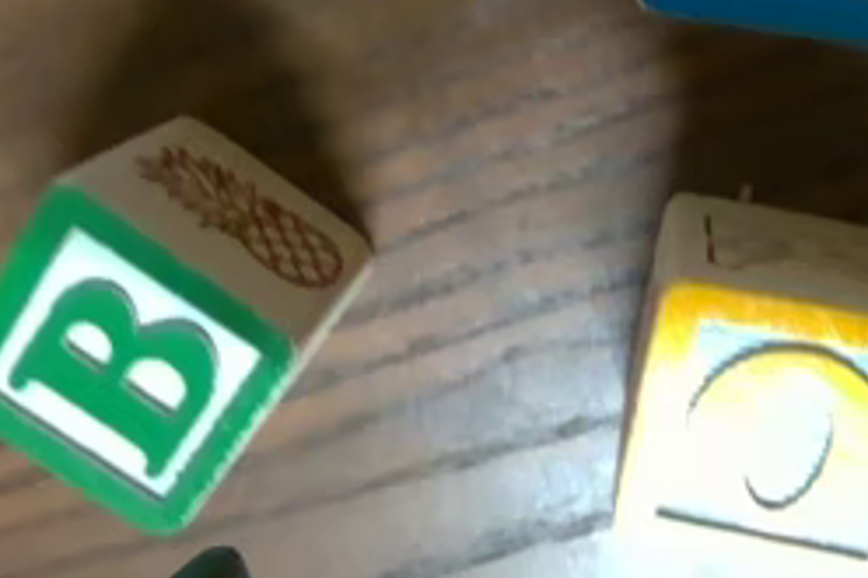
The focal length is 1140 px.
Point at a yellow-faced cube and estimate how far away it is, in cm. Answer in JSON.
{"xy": [803, 341], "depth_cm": 10.8}
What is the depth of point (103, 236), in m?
0.113
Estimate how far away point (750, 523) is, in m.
0.115
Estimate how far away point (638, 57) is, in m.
0.132
